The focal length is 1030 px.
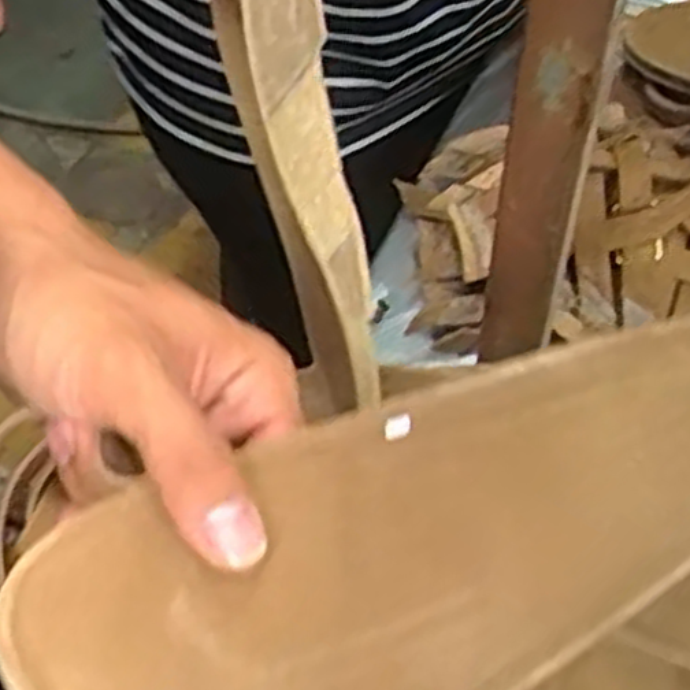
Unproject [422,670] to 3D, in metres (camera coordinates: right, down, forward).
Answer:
(0.022, 0.090, 0.282)

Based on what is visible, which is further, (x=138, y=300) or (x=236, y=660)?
(x=138, y=300)

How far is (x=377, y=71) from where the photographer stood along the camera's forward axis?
667 mm

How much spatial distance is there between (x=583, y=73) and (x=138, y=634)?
0.778 ft

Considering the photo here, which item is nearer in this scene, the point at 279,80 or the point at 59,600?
the point at 59,600

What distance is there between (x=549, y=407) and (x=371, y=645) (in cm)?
9.9

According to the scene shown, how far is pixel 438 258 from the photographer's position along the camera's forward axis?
24.84 inches

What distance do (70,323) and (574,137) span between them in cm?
19.8

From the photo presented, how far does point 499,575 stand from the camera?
0.995 ft

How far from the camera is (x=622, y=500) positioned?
0.319 m

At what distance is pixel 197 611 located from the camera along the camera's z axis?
0.909 ft

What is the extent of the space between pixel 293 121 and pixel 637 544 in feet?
0.584

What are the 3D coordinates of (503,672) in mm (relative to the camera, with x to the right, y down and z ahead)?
(44, 91, 282)

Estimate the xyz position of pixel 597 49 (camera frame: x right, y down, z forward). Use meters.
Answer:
(0.085, -0.099, 0.352)

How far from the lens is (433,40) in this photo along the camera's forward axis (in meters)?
0.688

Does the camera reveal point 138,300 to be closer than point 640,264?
Yes

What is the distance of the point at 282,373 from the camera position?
13.09 inches

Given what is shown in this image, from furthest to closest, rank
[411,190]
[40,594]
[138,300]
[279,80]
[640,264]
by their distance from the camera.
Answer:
1. [411,190]
2. [640,264]
3. [279,80]
4. [138,300]
5. [40,594]

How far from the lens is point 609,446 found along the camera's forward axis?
13.00 inches

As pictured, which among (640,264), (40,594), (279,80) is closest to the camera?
(40,594)

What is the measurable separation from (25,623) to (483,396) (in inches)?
5.91

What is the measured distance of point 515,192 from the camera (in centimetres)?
41.7

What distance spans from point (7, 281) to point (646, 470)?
0.680 ft
